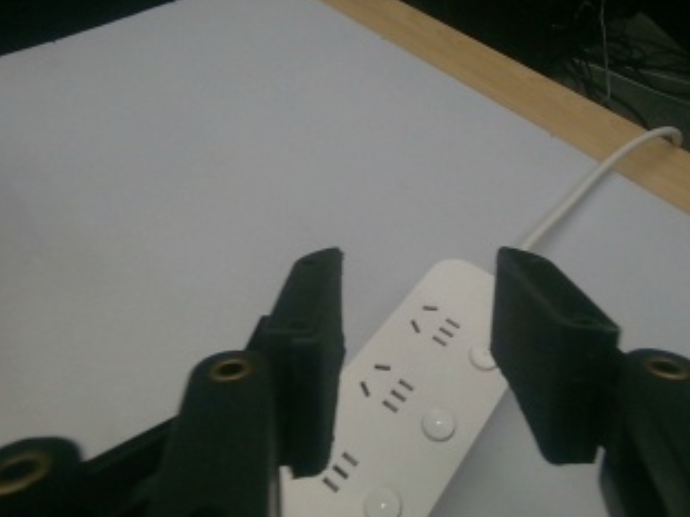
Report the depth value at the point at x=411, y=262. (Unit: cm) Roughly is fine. 31 centimetres.
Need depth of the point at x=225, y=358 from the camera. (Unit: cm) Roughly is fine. 7 centimetres.
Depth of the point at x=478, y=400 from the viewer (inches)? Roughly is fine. 9 inches.
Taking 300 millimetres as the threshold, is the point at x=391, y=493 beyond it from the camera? No.
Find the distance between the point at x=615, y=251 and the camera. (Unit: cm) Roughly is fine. 31 centimetres.
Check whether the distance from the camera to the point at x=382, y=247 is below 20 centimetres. No.
